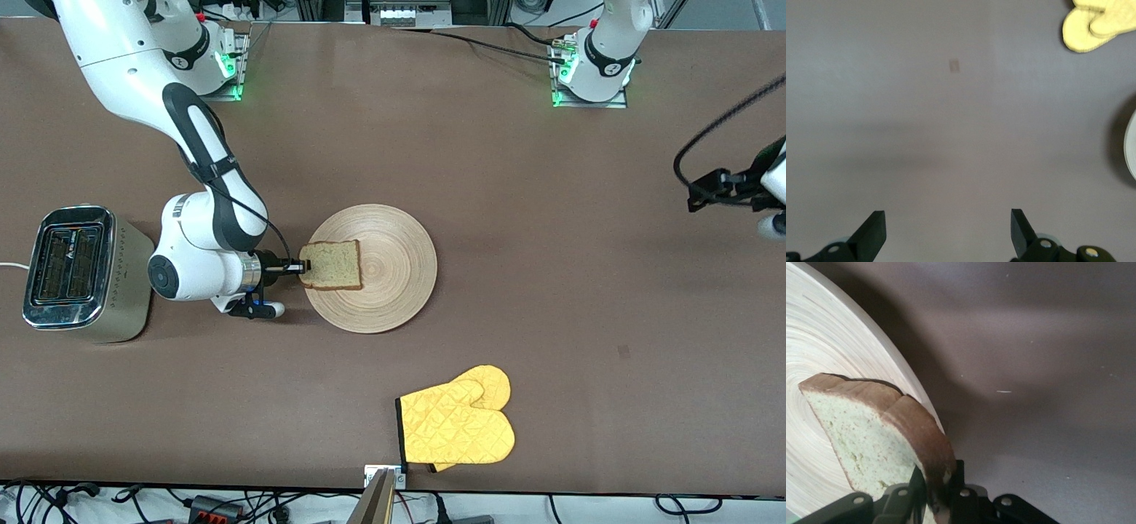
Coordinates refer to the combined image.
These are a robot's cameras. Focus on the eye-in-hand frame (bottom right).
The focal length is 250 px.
(1) Not the pixel distance, the real one: how far is point (1091, 370) from the plate at (790, 352)? Answer in millimeters. A rough figure will do. Format: JSON
Solution: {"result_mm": 242}
(2) Calculate the distance from point (990, 372) to point (1014, 308). Answer in millimeters. A rough figure will do. Format: JSON
Solution: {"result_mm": 42}
(3) How far from the camera would you say point (990, 372) is? Answer in millimeters. A rough figure will do. Format: JSON
Solution: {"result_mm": 155}
(4) Which sits in front relative to the camera, the plate at (790, 352) or point (873, 438)? Format: JSON
Solution: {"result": "point (873, 438)"}
(5) camera to point (1091, 370) distance pls
Answer in millimeters. A rough figure will do. Format: JSON
Solution: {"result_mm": 131}
(6) Which is farther from the spot the photo was taken from, point (1123, 377) or point (1037, 463)? Format: JSON
Solution: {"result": "point (1037, 463)"}
